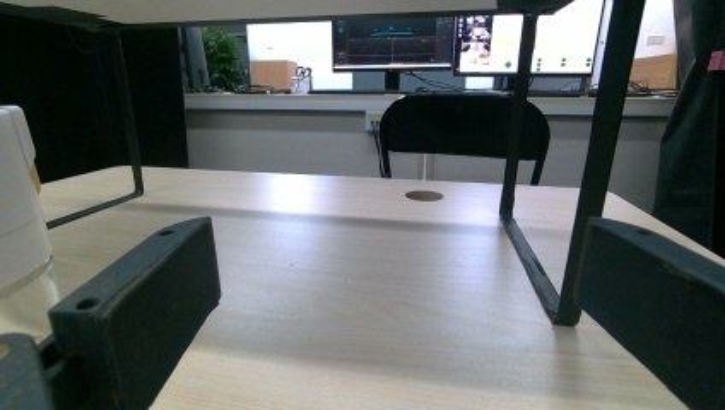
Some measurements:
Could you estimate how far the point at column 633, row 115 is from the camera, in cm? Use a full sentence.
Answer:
The estimated depth of the point at column 633, row 115 from the camera is 142.0 centimeters.
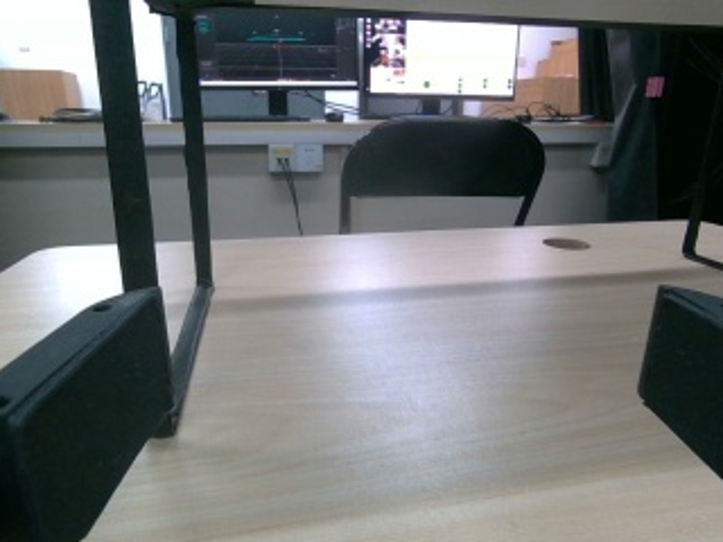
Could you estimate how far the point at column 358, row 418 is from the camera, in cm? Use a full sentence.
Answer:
The estimated depth of the point at column 358, row 418 from the camera is 27.8 centimeters.
